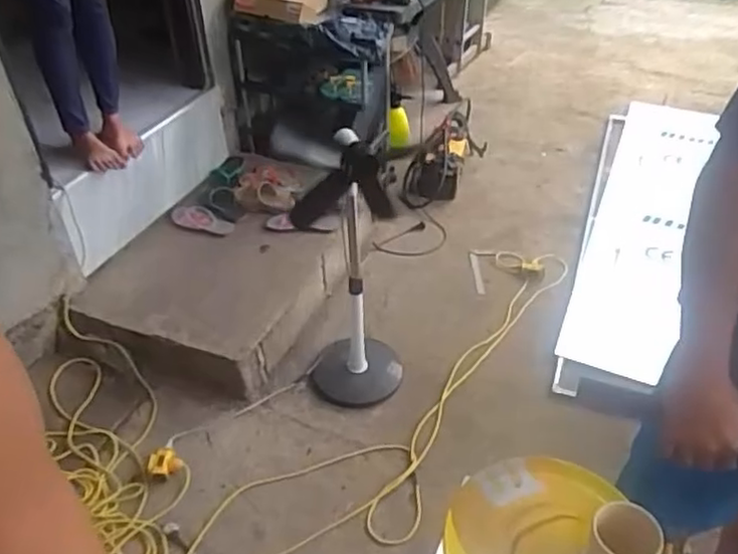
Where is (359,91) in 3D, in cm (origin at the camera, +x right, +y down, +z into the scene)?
(-3.8, -73.2, 266.0)

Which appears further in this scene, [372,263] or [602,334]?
[372,263]

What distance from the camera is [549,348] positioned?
2.135m

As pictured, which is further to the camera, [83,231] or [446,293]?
[446,293]

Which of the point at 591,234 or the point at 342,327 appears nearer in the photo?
the point at 342,327

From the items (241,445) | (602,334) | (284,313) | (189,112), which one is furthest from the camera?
(189,112)

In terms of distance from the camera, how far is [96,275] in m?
2.265

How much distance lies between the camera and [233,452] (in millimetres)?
1853

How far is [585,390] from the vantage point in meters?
0.972

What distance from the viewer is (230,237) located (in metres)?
2.441

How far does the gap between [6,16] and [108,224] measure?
67.9 cm

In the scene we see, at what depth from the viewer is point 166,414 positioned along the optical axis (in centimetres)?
199.5

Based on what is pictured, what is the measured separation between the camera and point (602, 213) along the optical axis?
2.721 m

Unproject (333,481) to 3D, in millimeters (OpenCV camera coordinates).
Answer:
(-94, 540, 1786)

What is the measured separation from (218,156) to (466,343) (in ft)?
4.372

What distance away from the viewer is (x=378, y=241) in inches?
105.25

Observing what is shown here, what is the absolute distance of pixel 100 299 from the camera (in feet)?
7.164

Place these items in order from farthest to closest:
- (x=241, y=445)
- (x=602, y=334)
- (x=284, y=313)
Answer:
1. (x=602, y=334)
2. (x=284, y=313)
3. (x=241, y=445)

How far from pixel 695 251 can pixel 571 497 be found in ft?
1.132

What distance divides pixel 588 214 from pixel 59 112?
1.998m

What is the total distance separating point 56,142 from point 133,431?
1024 mm

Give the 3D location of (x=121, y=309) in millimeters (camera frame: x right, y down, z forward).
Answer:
(-799, 103, 2180)

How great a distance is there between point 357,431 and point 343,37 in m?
1.472
